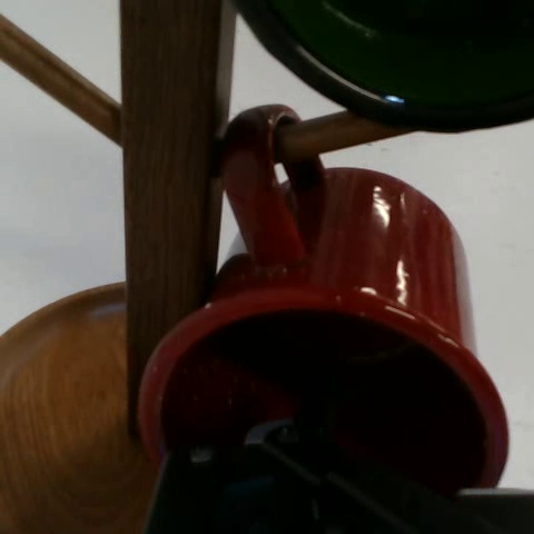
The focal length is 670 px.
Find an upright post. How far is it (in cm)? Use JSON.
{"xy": [172, 167], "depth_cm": 17.5}
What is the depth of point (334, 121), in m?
0.156
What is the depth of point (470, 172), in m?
0.493
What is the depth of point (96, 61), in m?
0.517
